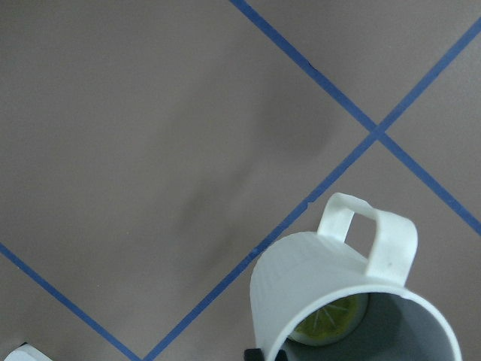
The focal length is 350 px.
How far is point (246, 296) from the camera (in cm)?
40.6
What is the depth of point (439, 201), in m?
0.369
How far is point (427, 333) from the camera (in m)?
0.165
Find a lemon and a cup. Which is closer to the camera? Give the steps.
Lemon: at (329, 323), depth: about 22.4 cm
Cup: at (310, 270), depth: about 16.7 cm
Comparison: 16.7 < 22.4
Answer: cup
